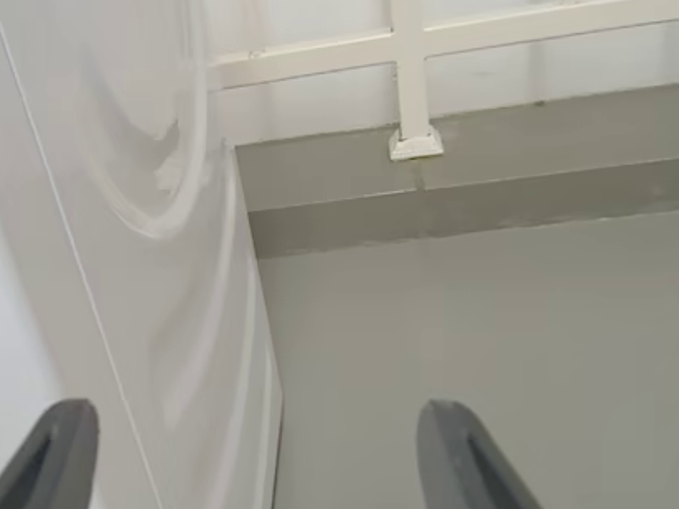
Please tell me the depth of point [223, 409] as seen from the camera.

About 52.4 cm

Between point [363, 65] and point [239, 219], which is at greater depth?

Point [363, 65]

Along the viewing direction, how far away is point [421, 167]?

About 105.4 cm

depth check: point [210, 218] vs point [299, 244], which is farther

Point [299, 244]

Point [163, 2] is how far from the camera?

About 46.9 cm

